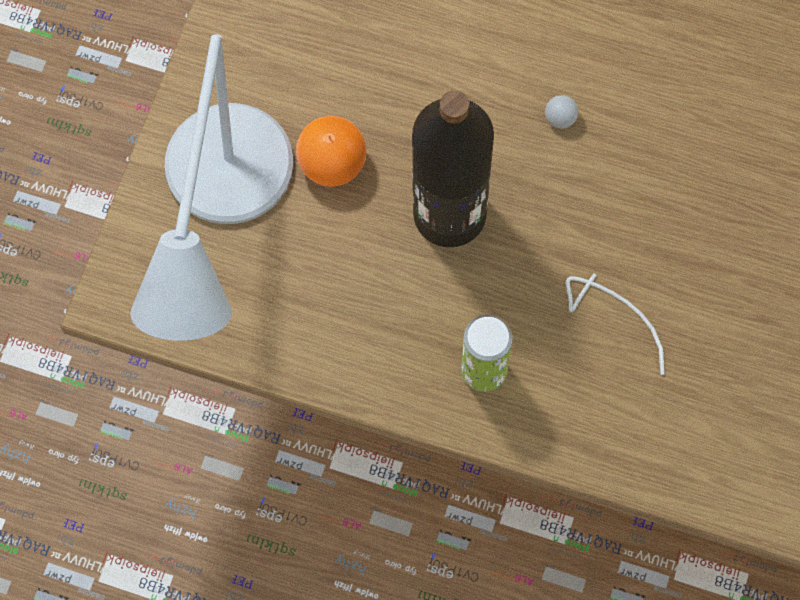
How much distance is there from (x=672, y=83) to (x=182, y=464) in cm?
99.4

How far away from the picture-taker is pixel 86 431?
2746mm

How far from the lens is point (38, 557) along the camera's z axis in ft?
8.811

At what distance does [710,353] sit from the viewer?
6.851ft

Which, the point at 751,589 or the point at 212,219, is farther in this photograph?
the point at 751,589

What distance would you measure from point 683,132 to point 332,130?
430 mm

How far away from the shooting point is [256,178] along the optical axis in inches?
84.44

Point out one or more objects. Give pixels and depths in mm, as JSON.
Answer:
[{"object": "can", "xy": [486, 352], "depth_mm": 1952}]

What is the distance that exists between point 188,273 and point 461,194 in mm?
328

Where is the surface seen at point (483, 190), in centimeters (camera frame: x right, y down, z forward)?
(9.3, -12.3, 200.9)

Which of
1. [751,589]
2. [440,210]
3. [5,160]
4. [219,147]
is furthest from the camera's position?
[5,160]

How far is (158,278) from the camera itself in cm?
184.3

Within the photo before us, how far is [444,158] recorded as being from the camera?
74.86 inches

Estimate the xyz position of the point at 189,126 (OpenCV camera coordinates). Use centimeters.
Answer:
(-25.4, -20.9, 216.7)

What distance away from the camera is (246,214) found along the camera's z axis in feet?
6.994

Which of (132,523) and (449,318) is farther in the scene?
(132,523)

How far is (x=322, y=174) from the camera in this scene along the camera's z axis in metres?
2.105

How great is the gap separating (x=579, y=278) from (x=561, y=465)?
0.226m
